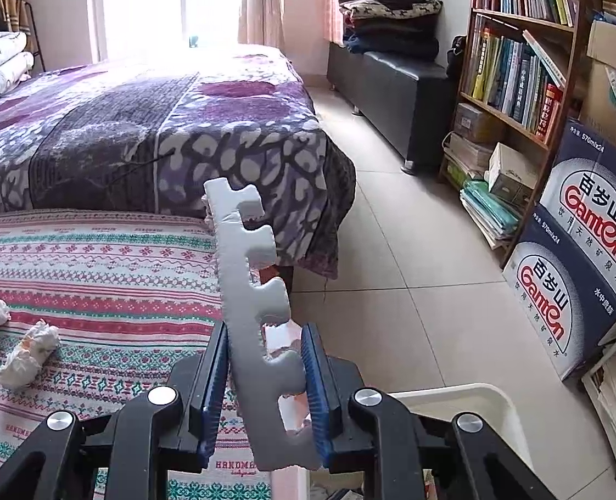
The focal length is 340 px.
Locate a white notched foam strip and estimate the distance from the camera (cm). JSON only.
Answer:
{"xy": [254, 287], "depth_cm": 12.2}

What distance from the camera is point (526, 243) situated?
0.734 meters

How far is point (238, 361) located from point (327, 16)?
2407mm

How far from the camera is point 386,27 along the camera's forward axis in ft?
4.628

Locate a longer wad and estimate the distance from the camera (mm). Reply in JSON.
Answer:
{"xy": [29, 354], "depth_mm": 232}

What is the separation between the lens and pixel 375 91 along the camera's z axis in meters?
1.385

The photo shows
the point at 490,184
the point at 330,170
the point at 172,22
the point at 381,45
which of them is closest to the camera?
the point at 330,170

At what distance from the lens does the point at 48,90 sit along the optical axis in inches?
36.51

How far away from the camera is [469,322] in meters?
0.705

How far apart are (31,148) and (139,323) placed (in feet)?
1.520

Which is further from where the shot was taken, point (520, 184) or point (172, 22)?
point (172, 22)

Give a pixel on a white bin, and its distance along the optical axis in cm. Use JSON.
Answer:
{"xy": [476, 394], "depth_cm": 29.3}

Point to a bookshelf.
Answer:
(526, 35)

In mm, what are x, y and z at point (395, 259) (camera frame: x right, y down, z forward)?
(225, 25, 848)

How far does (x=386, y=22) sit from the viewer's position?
140.4 cm

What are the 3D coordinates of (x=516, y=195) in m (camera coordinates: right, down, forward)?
(0.573, -0.145, 0.790)

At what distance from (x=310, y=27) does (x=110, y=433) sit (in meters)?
2.553

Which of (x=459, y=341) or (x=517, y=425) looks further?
(x=459, y=341)

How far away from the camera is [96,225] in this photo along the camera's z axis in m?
0.426

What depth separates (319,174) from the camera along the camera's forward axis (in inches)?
20.93

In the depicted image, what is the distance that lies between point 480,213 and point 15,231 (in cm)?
108.2
